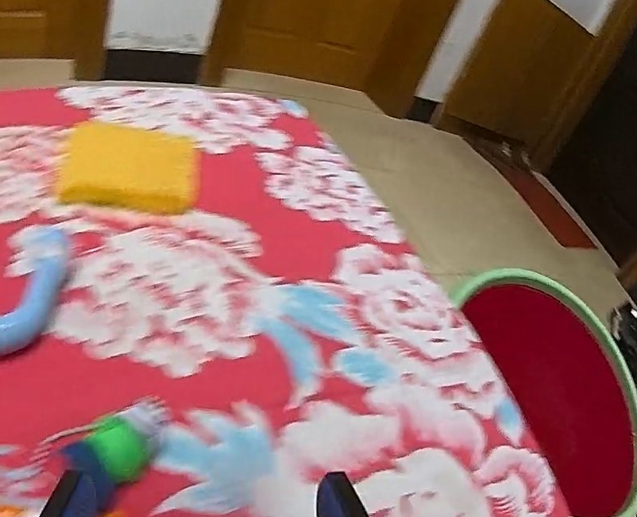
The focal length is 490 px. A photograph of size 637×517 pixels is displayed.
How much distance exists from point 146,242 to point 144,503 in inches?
5.55

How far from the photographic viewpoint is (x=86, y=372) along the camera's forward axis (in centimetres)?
18.1

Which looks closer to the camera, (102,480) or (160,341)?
(102,480)

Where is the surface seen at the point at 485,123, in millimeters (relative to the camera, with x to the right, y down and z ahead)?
(897, -730, 2419)

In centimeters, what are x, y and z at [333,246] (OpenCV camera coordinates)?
(0.9, -0.8, 30.8)

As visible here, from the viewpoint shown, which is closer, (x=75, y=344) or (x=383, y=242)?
(x=75, y=344)

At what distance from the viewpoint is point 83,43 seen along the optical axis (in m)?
1.416

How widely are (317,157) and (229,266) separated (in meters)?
0.163

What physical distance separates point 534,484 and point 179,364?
0.202 metres

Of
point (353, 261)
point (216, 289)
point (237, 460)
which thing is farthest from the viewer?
point (353, 261)

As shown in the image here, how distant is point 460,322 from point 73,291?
0.747ft

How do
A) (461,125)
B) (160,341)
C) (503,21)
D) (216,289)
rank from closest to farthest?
(160,341) < (216,289) < (503,21) < (461,125)

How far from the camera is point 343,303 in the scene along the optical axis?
0.892ft

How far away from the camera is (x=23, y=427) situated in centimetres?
15.3

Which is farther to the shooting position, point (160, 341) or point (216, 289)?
point (216, 289)

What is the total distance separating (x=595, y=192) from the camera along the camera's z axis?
7.862ft

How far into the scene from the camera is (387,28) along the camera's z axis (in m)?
2.091

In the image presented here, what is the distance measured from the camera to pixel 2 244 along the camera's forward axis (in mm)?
212

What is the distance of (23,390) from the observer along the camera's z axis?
0.163 meters

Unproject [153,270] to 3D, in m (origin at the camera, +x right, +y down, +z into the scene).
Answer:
(-0.083, 0.005, 0.237)

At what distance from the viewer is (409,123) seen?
222.2 cm

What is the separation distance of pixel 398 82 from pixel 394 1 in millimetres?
391

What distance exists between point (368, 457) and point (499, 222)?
1800 millimetres
